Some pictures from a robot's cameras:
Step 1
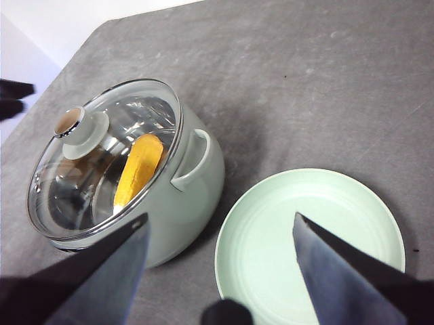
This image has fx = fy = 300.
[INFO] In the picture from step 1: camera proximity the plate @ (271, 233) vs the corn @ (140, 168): the plate
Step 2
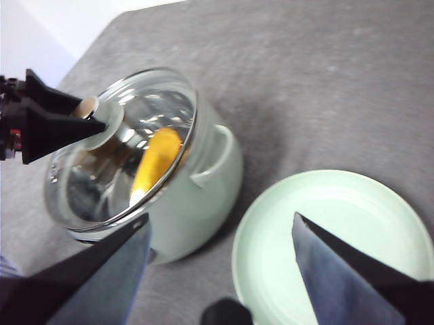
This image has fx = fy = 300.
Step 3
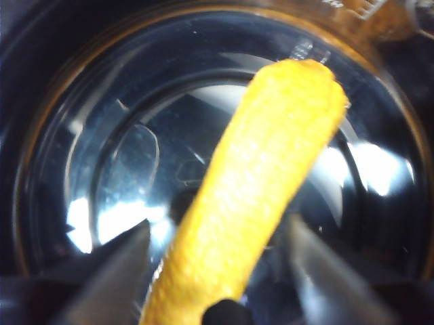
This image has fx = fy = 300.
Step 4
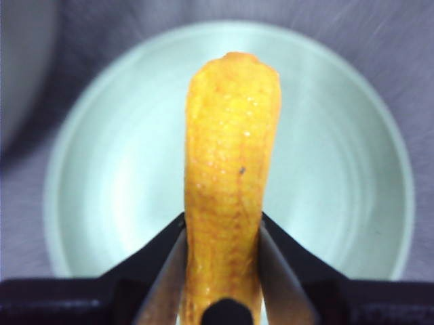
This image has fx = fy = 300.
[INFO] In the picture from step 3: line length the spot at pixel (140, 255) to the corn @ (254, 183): 4.9 centimetres
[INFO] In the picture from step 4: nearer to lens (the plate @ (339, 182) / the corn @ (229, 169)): the corn
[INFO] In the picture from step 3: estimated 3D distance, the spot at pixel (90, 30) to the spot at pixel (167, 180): 7.4 centimetres
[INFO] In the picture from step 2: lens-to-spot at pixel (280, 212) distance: 38.1 centimetres
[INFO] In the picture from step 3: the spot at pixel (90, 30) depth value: 11.7 centimetres
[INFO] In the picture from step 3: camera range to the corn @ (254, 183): 10.8 centimetres
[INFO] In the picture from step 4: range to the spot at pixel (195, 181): 10.4 centimetres
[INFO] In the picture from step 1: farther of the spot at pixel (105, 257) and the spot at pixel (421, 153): the spot at pixel (421, 153)
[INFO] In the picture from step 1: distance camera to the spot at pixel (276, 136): 45.7 centimetres
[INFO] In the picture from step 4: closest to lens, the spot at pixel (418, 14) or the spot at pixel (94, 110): the spot at pixel (94, 110)
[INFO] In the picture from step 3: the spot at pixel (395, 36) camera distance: 12.2 centimetres
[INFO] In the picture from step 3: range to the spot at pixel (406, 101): 13.1 centimetres
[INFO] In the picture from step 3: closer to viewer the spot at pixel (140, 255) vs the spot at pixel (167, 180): the spot at pixel (140, 255)
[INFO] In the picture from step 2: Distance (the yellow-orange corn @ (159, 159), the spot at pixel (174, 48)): 43.3 centimetres
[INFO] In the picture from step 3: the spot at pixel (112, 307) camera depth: 9.2 centimetres
